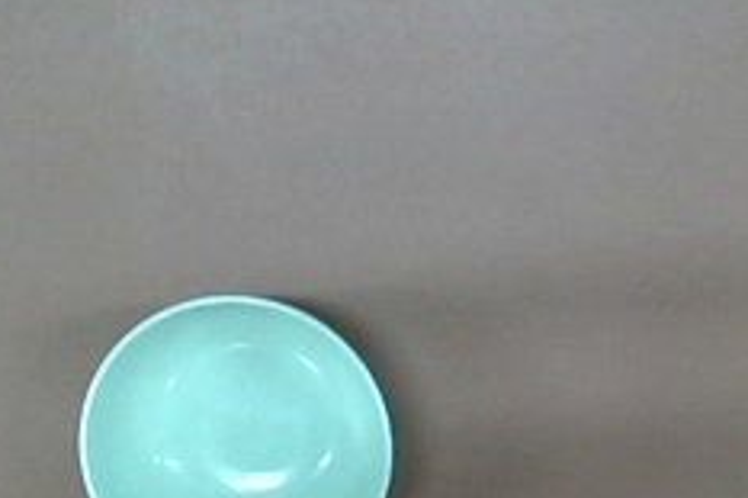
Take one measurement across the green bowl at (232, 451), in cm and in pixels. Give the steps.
Physical span ≈ 13.8 cm
Opposite edges: (78, 448), (393, 448)
Span in pixels = 393 - 78 = 315 px
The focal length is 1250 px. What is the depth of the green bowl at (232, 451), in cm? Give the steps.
Distance = focal length × physical span / span in pixels = 1250 × 13.8 / 315 = 54.8 cm
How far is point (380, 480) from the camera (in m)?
0.54
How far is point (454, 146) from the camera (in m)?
0.56
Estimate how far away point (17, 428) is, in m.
0.59
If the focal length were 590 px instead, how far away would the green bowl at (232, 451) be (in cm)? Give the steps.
Distance = focal length × physical span / span in pixels = 590 × 13.8 / 315 = 25.8 cm
